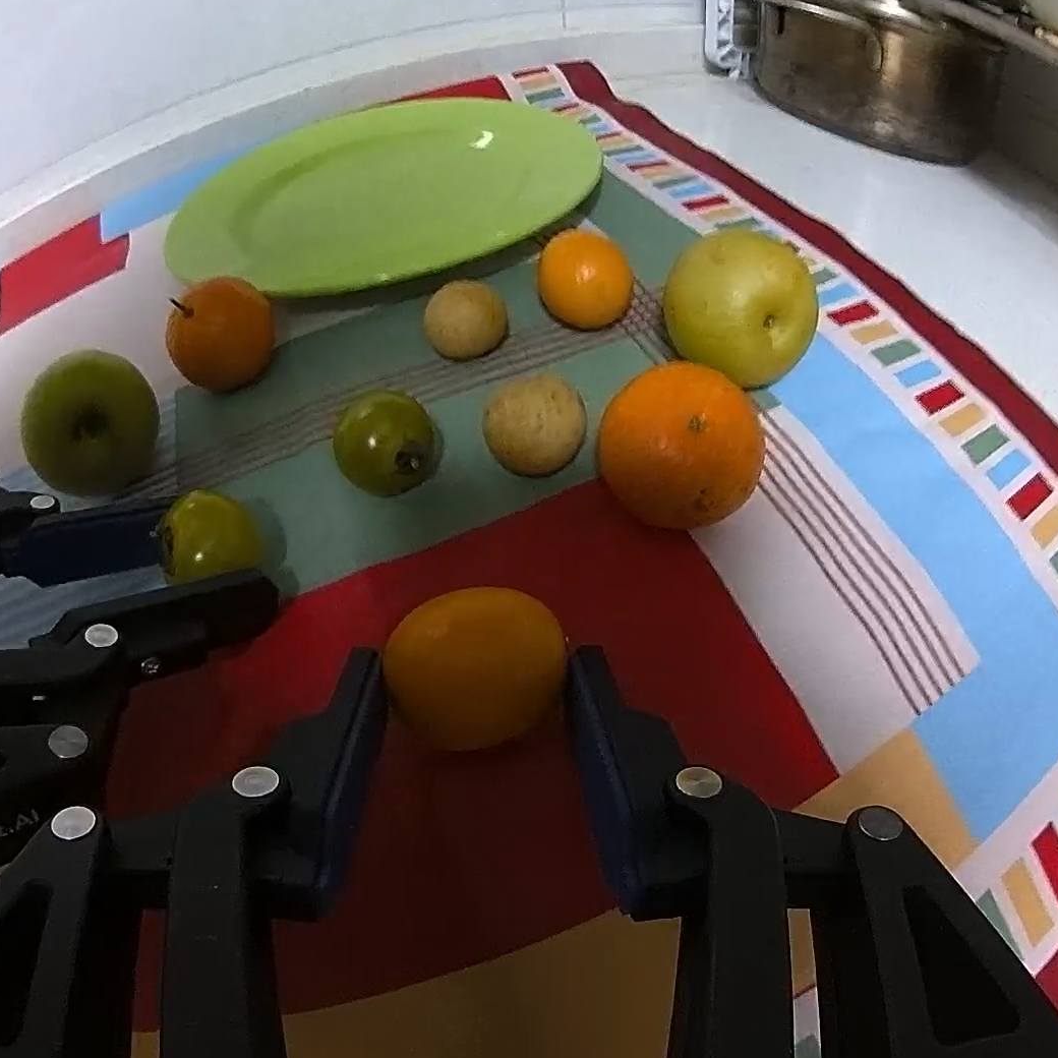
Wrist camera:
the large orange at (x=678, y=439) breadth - 4.0 centimetres
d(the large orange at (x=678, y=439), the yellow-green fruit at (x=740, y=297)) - 5.4 centimetres
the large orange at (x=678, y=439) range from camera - 13.7 centimetres
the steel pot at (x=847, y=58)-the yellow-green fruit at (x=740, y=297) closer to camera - The yellow-green fruit
